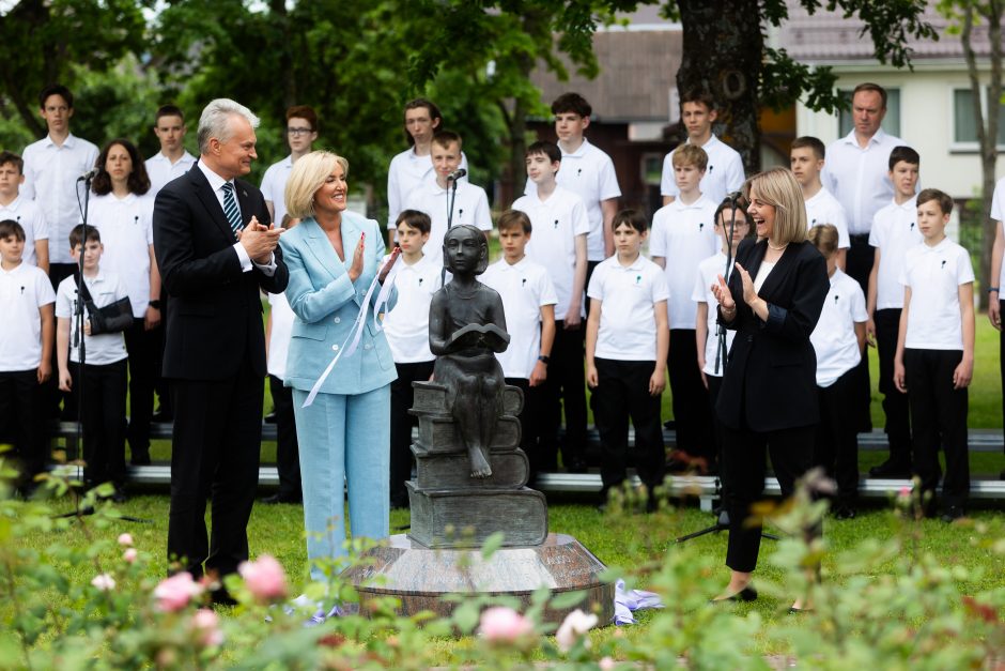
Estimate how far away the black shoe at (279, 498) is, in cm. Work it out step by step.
Edges: (261, 499), (301, 499)
Physical size across the view ≈ 29.6 cm
Size in pixels = 301 − 261 = 40 px
Focal length ≈ 1470 px
Depth = focal length × physical size / size in pixels = 1470 × 29.6 / 40 = 1087.8 cm
